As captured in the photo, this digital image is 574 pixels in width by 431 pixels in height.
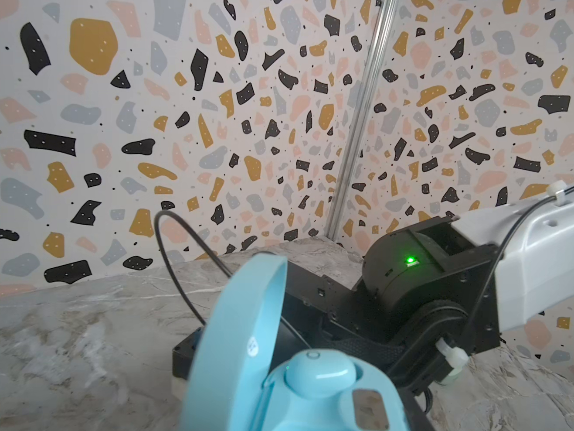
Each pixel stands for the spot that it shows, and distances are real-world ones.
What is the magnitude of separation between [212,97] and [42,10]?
0.228 meters

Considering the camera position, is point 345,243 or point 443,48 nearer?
point 443,48

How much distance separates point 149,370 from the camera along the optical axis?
0.382m

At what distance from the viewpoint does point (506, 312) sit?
145 millimetres

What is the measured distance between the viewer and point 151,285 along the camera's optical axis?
0.542 m

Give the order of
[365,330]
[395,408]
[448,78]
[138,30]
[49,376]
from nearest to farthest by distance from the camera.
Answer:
[395,408] < [365,330] < [49,376] < [138,30] < [448,78]

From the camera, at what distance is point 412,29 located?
0.760 meters

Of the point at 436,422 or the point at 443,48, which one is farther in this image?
the point at 443,48

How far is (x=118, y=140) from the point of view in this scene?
515mm

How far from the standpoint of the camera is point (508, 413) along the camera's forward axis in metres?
0.392

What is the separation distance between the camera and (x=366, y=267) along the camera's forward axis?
0.196 metres

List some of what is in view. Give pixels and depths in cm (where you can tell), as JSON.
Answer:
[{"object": "open pale-blue plastic charging case", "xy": [325, 421]}, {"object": "green light", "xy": [411, 260], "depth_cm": 16.4}]

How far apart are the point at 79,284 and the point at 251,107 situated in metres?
0.424

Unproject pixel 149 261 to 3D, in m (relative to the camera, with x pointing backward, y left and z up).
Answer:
(-0.617, 0.263, -0.088)

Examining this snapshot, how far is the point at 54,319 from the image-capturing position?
438 mm

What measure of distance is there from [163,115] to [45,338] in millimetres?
344

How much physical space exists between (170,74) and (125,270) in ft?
1.103

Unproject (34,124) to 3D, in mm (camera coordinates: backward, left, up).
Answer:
(-448, 322, 107)
